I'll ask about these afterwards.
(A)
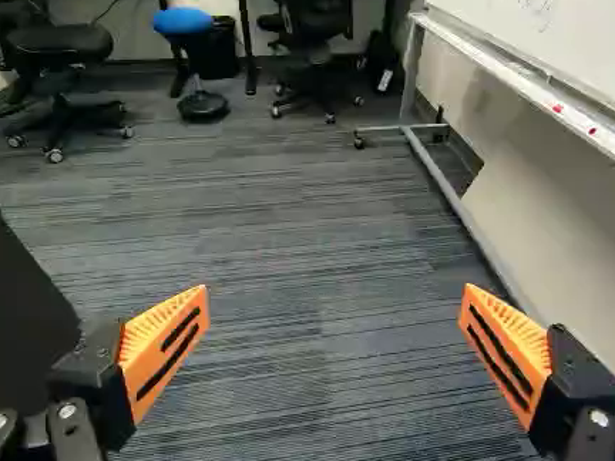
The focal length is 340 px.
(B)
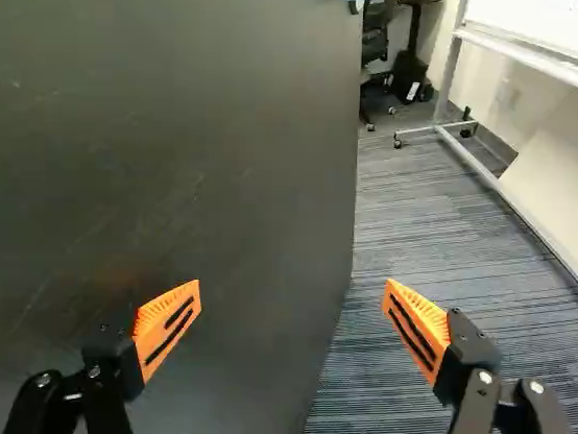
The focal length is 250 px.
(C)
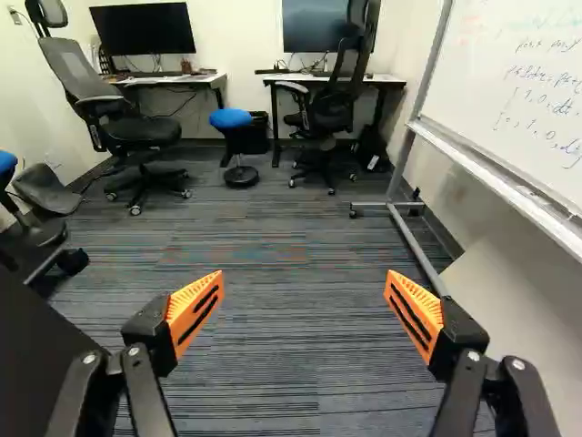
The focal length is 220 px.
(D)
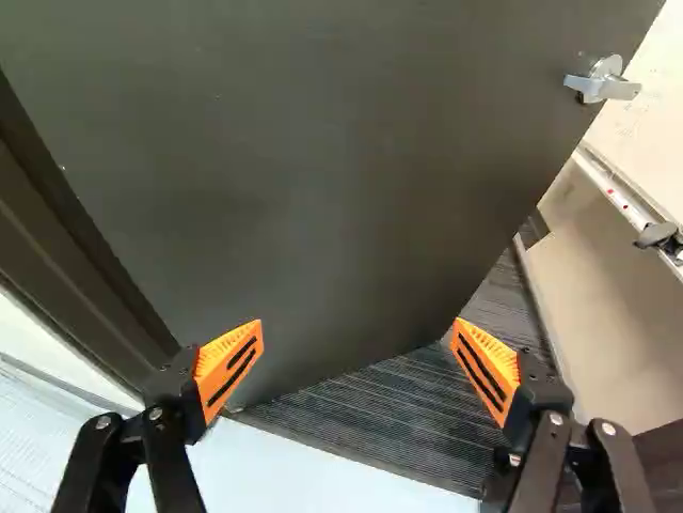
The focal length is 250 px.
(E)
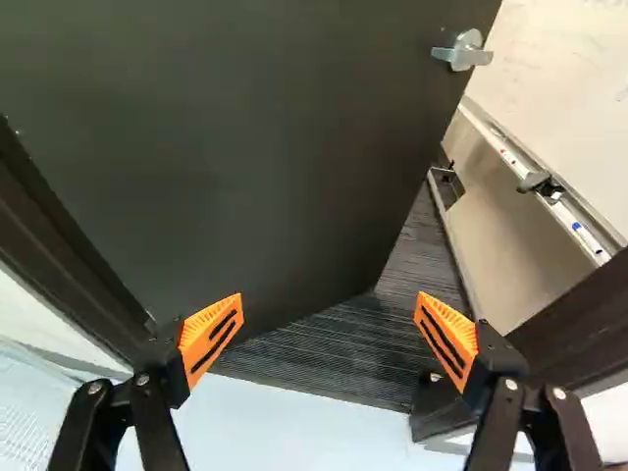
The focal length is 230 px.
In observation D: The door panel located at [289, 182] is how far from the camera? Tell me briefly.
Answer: I'd estimate 39 centimeters.
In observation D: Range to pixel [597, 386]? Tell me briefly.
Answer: Maybe 92 centimeters.
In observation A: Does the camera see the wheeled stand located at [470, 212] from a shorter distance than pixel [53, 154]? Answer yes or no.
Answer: yes
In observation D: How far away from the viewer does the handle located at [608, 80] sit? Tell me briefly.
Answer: That's 40 centimeters.
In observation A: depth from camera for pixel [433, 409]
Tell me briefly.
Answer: Maybe 92 centimeters.
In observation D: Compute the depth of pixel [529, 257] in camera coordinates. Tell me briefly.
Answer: The camera is 157 centimeters from pixel [529, 257].
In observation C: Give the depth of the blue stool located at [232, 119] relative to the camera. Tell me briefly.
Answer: Looks like 158 centimeters.
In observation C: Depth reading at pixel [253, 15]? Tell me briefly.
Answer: Approximately 193 centimeters.
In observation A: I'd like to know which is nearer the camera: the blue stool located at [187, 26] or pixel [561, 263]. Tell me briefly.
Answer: Pixel [561, 263].
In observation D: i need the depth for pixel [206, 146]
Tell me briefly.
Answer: Approximately 31 centimeters.
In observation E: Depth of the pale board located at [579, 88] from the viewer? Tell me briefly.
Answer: Its depth is about 73 centimeters.
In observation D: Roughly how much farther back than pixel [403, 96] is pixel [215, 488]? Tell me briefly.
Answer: Around 41 centimeters deeper.
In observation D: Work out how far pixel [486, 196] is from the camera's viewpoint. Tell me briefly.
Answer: The depth is 58 centimeters.
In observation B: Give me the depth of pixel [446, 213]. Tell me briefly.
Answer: Looks like 135 centimeters.
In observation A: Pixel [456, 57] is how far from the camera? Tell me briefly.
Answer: I'd estimate 179 centimeters.
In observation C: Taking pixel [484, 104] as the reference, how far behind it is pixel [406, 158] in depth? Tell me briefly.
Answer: 60 centimeters farther.
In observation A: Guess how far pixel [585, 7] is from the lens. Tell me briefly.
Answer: Close to 68 centimeters.
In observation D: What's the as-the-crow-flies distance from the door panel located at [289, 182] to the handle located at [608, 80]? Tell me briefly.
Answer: I'd say 55 centimeters.
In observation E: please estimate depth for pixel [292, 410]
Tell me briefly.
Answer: It's about 87 centimeters away.
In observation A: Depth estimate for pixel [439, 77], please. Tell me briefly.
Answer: Around 200 centimeters.
